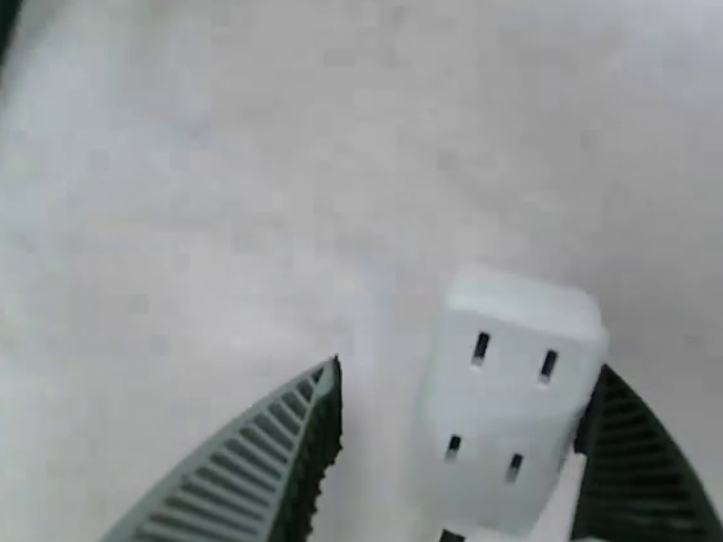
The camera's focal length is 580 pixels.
### Tell me how far it is between the white plastic outlet block at pixel <514, 351> and point <495, 175>.
3 centimeters

### Tell me how far it is between point <475, 201> and point <222, 189>.
5 centimeters

### Tell me how far it is between point <123, 421> and point <587, 315>.
10 centimeters

### Tell me how far it is between point <551, 238> and point <109, 224>.
9 centimeters

### What depth would a depth sensor at the camera report for the white plastic outlet block at pixel <514, 351>?
10 centimeters

### Point <495, 175> — depth?
11 centimeters

### Which lies at the greater depth: point <475, 201> or point <123, 421>?
Point <123, 421>

